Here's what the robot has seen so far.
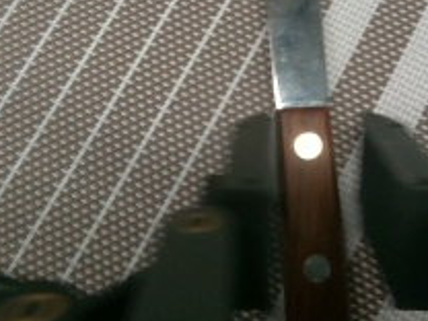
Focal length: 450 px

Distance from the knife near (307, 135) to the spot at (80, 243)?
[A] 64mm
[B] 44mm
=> [A]
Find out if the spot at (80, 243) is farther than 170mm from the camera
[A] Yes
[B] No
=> [B]
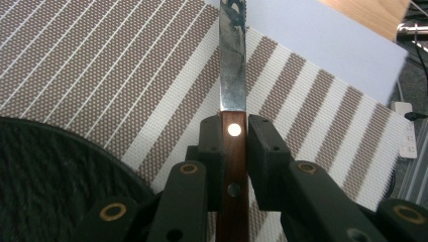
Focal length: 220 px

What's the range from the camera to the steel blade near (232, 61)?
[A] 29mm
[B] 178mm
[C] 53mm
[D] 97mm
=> [D]
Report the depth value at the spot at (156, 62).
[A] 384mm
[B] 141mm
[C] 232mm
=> [B]
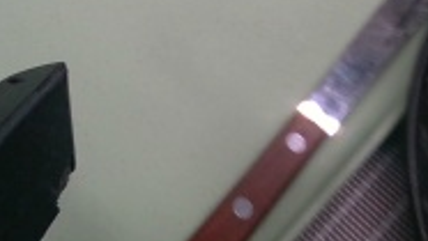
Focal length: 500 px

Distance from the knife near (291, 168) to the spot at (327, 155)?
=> 14mm
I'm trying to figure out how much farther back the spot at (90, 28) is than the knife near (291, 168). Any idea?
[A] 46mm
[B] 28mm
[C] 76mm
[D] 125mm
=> [B]
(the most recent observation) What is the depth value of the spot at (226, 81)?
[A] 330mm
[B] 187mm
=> [B]
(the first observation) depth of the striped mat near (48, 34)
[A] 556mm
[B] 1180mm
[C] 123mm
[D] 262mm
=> [C]
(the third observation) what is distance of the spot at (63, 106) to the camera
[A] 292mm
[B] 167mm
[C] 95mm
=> [C]
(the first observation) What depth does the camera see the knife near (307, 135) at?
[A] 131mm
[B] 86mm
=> [B]
